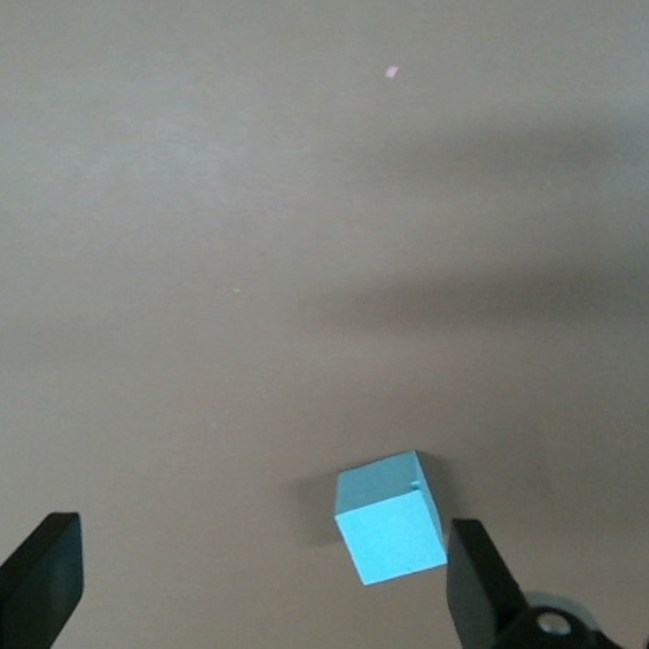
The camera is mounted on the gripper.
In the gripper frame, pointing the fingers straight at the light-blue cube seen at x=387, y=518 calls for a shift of 0.066 m right and 0.097 m down.
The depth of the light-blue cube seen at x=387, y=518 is 0.421 m.
